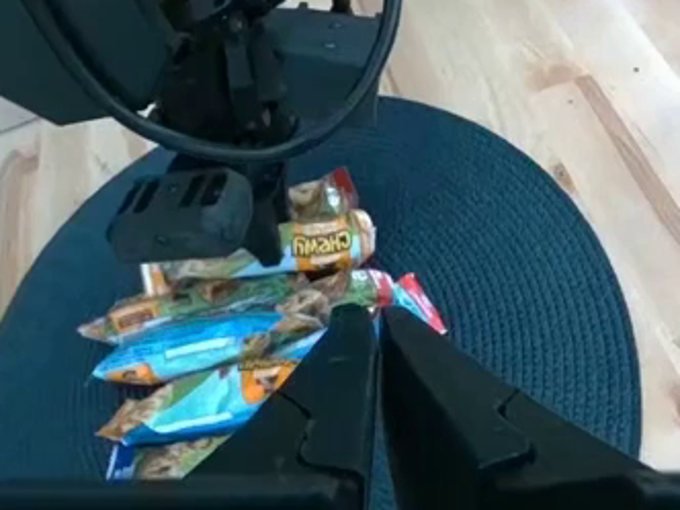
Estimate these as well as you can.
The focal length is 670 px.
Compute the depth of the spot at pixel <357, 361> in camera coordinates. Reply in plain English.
The spot at pixel <357, 361> appears at a camera distance of 83 mm.
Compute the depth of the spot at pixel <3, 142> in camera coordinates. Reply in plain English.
The spot at pixel <3, 142> appears at a camera distance of 531 mm.
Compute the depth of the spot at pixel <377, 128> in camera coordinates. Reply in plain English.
The spot at pixel <377, 128> appears at a camera distance of 441 mm.
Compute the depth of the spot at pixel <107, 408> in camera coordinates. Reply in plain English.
The spot at pixel <107, 408> appears at a camera distance of 381 mm.
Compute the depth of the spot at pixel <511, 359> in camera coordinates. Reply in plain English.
The spot at pixel <511, 359> appears at a camera distance of 343 mm.
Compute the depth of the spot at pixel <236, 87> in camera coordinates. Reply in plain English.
The spot at pixel <236, 87> appears at a camera distance of 270 mm.
